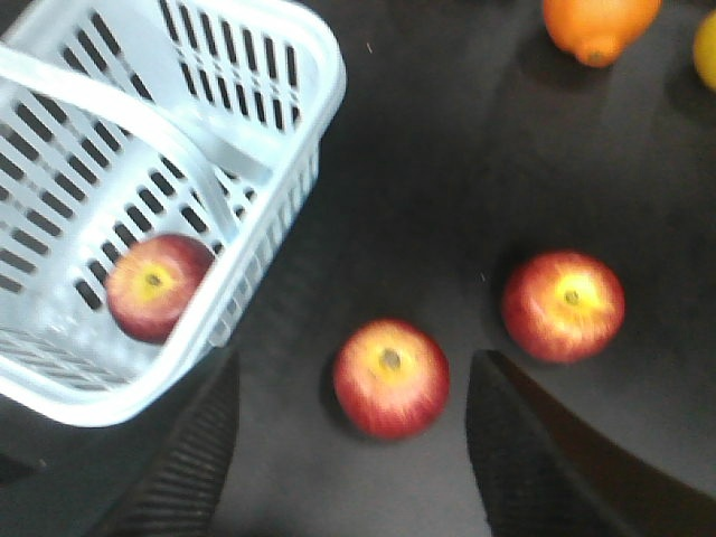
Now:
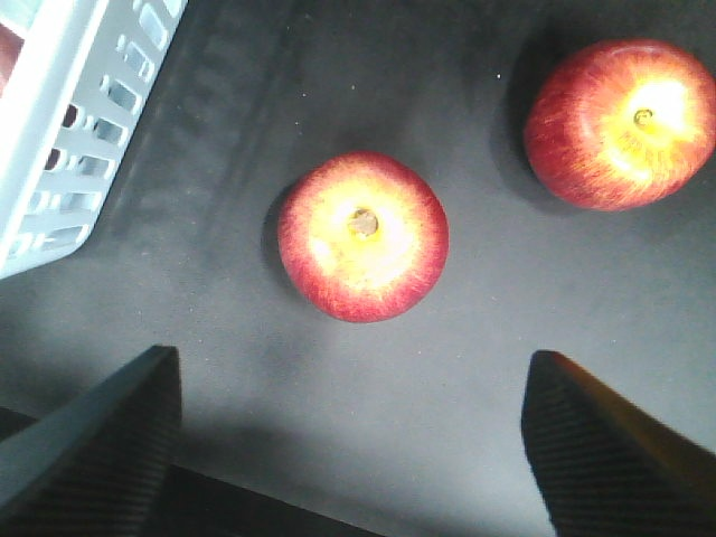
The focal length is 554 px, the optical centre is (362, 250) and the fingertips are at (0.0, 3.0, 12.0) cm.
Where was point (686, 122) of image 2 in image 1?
[599, 299]
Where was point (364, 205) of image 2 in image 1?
[390, 348]
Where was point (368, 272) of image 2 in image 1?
[394, 392]
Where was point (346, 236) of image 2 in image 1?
[379, 368]
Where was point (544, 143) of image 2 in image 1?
[511, 315]
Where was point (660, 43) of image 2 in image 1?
[575, 252]
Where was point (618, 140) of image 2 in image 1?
[554, 309]
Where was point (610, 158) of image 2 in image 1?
[551, 321]
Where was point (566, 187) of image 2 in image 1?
[530, 344]
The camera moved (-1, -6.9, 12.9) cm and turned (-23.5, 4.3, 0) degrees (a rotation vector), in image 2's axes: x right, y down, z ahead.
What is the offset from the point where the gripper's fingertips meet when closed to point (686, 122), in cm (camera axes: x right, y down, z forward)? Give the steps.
In image 1: (599, 299)
Lens distortion: small
Without the rotation = (599, 299) rotated by (23.5, -4.3, 0) degrees = (561, 67)
Parallax in x = 561 − 686 = -125 px
Pixels from centre = 561 − 362 = 199 px
Depth = (focal length × move right − pixels from centre × move ahead) / parallax = (554 × (-1) − 199 × 12.9) / (-125) = (-554 − 2567.1) / (-125) = -3121.1 / (-125) = 25.0 cm
Right of the camera ≈ 14.4 cm
Down from the camera ≈ -5.7 cm
From the fingertips = (right, down, depth) − fingertips = (14.4, -5.7, 25.0) − (0.0, 3.0, 12.0) = (14.4, -8.7, 13.0) cm
If I closed now, would that point be between the fingertips? no
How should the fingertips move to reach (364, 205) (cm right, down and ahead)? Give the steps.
In image 1: (390, 348)
Lens distortion: small
Without the rotation = (390, 348) rotated by (23.5, -4.3, 0) degrees = (348, 117)
Parallax in y = 117 − 205 = -88 px
Pixels from centre = 117 − 250 = -133 px
Depth = (focal length × move down − pixels from centre × move ahead) / parallax = (554 × (-6.9) − (-133) × 12.9) / (-88) = (-3822.6 − (-1715.7)) / (-88) = -2106.9 / (-88) = 23.9 cm
Right of the camera = (x − centre x) × depth / focal length = (364 − 362) × 23.9 / 554 = 0.1 cm
Down from the camera = (y − centre y) × depth / focal length = (205 − 250) × 23.9 / 554 = -1.9 cm
From the fingertips = (right, down, depth) − fingertips = (0.1, -1.9, 23.9) − (0.0, 3.0, 12.0) = (0.1, -4.9, 11.9) cm
If I closed now, would that point be between the fingertips? no
